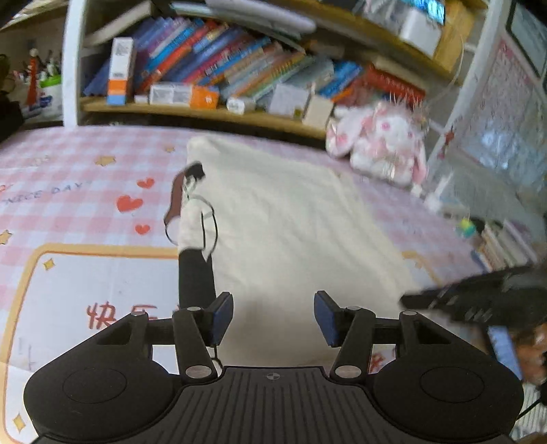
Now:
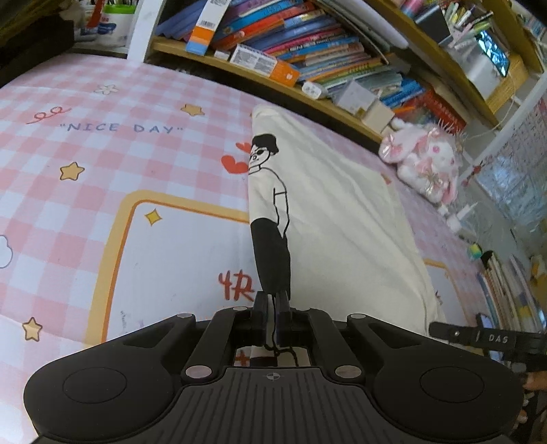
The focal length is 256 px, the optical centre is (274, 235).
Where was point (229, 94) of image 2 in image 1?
[150, 135]
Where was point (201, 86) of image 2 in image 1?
[123, 135]
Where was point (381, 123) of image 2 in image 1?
[323, 117]
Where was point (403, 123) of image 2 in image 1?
[346, 110]
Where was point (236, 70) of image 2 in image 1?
[158, 109]
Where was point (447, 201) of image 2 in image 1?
[420, 180]
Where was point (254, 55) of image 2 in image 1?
[169, 90]
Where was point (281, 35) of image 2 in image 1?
[195, 61]
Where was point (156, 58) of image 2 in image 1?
[91, 117]
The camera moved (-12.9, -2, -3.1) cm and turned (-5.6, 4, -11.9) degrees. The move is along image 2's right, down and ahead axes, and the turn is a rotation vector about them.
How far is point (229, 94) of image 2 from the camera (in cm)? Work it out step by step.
In image 1: (150, 135)
Lens distortion: too large to triangulate
Depth ≈ 40.0 cm
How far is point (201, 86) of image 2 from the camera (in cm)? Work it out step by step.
In image 1: (123, 135)
Lens distortion: too large to triangulate
Depth ≈ 37.5 cm
